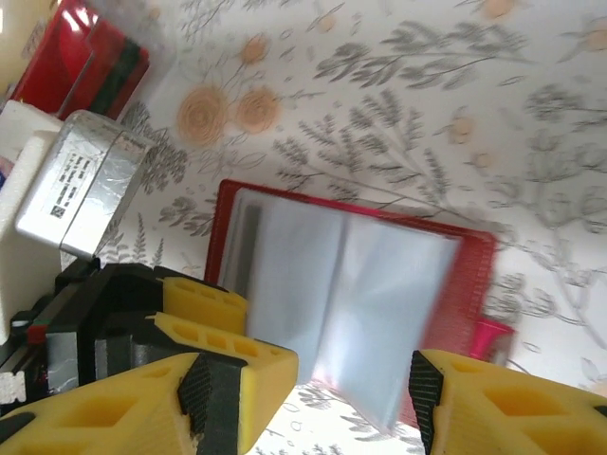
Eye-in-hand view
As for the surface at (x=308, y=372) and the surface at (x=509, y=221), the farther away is the surface at (x=308, y=372).
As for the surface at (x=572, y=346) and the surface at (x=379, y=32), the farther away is the surface at (x=379, y=32).
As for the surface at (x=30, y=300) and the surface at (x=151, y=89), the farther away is the surface at (x=151, y=89).
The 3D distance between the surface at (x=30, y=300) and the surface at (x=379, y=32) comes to 20.6cm.
